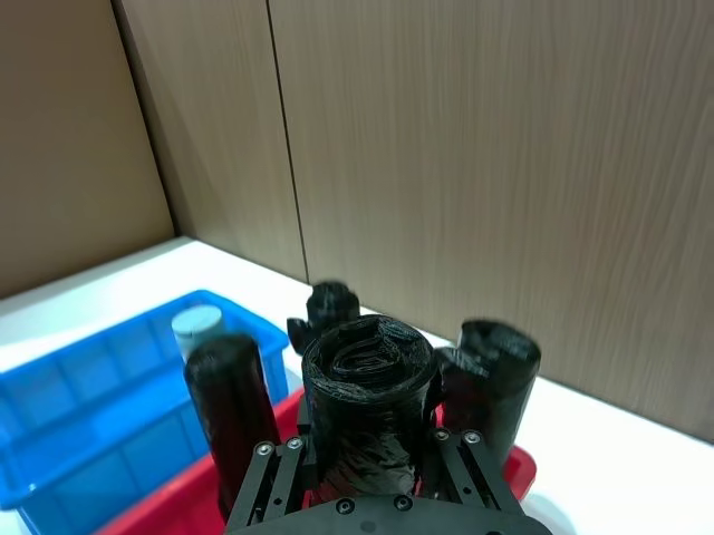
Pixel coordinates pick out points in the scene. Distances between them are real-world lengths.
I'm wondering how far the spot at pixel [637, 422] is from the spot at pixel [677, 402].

Around 4 centimetres, point to point.

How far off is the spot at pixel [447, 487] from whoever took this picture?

13 centimetres or so.

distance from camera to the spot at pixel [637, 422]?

38 centimetres.

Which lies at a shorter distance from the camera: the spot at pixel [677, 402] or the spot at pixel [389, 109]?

The spot at pixel [677, 402], by the look of it.

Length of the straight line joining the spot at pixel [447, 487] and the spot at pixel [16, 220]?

~83 centimetres

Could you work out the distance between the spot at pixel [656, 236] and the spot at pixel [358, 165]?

About 30 centimetres apart.

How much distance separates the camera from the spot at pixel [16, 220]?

The depth is 71 centimetres.

